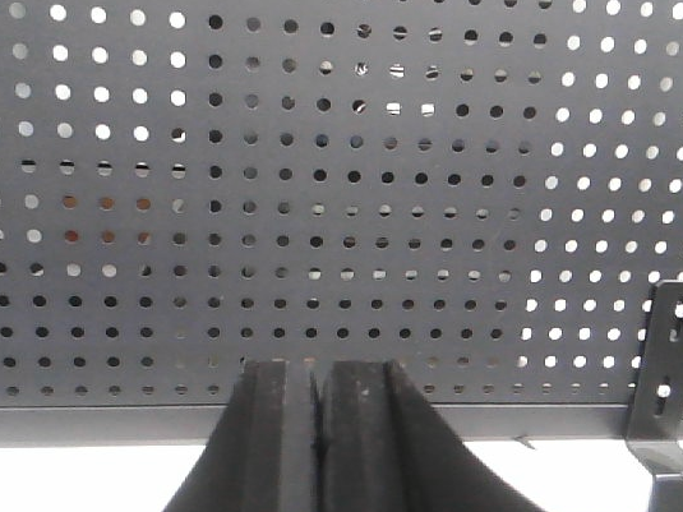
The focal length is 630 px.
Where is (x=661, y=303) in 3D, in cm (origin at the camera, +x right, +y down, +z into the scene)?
(16.0, 2.4, 32.7)

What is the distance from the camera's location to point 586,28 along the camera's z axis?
0.927 feet

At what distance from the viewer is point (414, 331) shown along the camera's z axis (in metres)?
0.317

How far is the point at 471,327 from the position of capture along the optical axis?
0.320m

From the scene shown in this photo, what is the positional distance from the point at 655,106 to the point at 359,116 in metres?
0.137

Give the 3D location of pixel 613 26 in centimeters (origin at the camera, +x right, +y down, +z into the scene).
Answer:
(12.0, -10.2, 28.4)

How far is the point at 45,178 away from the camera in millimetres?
270

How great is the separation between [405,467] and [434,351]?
24.3 centimetres

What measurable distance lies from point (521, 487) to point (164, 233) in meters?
0.211

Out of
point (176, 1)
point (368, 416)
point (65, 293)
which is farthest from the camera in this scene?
point (65, 293)

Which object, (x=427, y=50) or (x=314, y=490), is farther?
(x=427, y=50)

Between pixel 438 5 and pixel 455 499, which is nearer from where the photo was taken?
pixel 455 499

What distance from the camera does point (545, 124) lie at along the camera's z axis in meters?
0.293

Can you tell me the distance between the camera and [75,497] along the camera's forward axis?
0.965ft

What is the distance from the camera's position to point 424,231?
301mm

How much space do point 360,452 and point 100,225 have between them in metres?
0.224

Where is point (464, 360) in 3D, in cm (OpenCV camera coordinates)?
(6.3, 5.4, 32.9)

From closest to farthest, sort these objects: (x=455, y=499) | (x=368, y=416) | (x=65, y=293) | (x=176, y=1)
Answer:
(x=455, y=499)
(x=368, y=416)
(x=176, y=1)
(x=65, y=293)

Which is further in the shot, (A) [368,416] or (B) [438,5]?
(B) [438,5]

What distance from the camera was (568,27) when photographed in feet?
0.923

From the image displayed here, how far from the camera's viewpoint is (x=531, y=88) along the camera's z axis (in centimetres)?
28.7

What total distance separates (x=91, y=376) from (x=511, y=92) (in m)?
0.235
